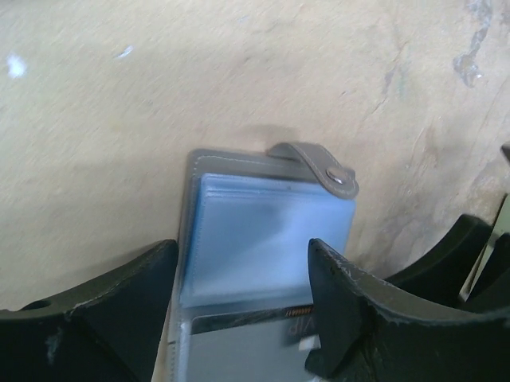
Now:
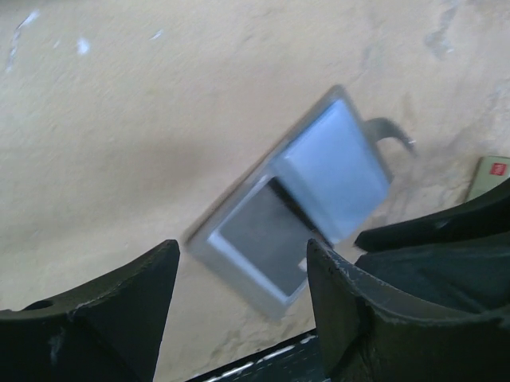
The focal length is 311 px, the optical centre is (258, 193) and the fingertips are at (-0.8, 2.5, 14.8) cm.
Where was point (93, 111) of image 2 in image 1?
[33, 154]
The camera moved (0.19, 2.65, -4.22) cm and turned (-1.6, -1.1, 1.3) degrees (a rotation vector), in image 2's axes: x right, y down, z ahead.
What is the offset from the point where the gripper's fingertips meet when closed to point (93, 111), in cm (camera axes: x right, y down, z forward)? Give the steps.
Match in image 1: (33, 154)
Lens distortion: small
Corrected for the turn = (33, 154) rotated by (1.6, 1.1, -1.3) degrees = (40, 151)
Parallax in x = 40 - 93 = -53 px
Pixels from centre = 40 - 258 = -218 px
Depth = (focal length × move right - pixels from centre × move ahead) / parallax = (311 × 0.19 - (-218) × (-4.22)) / (-53) = (59.09 - 919.96) / (-53) = -860.87 / (-53) = 16.2 cm
Right of the camera = (x - centre x) × depth / focal length = (93 - 258) × 16.2 / 311 = -8.6 cm
Down from the camera = (y - centre y) × depth / focal length = (111 - 193) × 16.2 / 311 = -4.3 cm
From the fingertips = (right, down, depth) - fingertips = (-8.6, -4.3, 16.2) - (-0.8, 2.5, 14.8) = (-7.8, -6.8, 1.4) cm
Between the fingers? no
